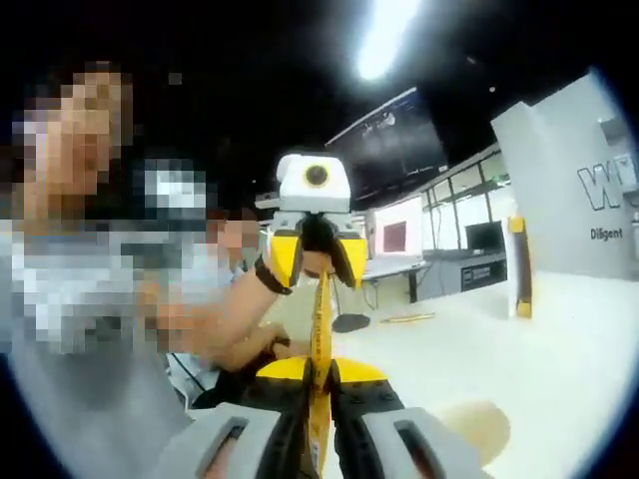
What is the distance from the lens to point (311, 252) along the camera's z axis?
0.829 feet

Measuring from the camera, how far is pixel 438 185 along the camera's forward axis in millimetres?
3924

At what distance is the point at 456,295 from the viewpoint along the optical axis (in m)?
0.64

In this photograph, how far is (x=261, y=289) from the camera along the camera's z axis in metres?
0.31

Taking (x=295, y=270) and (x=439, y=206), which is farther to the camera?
(x=439, y=206)

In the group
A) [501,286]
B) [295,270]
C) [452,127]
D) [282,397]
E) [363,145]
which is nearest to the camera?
[282,397]

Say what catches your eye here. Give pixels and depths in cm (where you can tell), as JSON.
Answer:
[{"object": "thin yellow pouch", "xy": [320, 320], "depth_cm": 11.3}, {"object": "yellow-black post", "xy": [519, 264]}, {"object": "tan round cup", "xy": [481, 424]}]

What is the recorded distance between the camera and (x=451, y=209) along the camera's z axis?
3675 millimetres

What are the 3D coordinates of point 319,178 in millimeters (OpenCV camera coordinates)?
(-3, -89, 223)

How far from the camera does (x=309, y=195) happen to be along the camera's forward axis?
228 mm

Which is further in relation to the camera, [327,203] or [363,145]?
[363,145]

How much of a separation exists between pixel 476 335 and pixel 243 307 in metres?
0.46

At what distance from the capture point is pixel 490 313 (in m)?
0.41

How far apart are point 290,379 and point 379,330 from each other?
1.452ft

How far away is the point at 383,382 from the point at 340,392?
19 mm

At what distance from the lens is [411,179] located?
2.166ft

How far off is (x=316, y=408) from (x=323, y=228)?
178 millimetres

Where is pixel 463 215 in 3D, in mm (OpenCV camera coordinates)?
(2749, -833, 3371)
